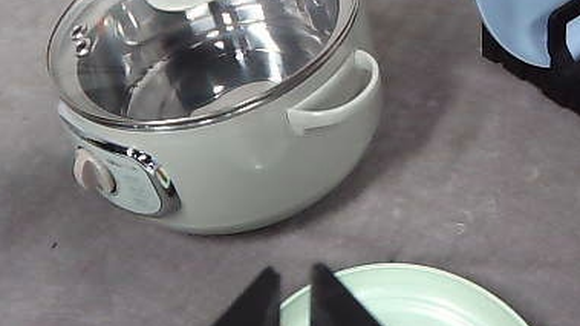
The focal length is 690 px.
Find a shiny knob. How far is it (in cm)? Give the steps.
Location: (94, 178)
Endpoints: (75, 160), (113, 194)
Apparent span = √((113 − 75)² + (194 − 160)²) = 51 px
Physical span ≈ 3.5 cm
Distance = focal length × physical span ÷ apparent span = 690 × 3.5 ÷ 51 = 47.4 cm
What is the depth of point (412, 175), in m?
0.54
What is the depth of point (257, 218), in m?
0.50
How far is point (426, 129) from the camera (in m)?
0.57
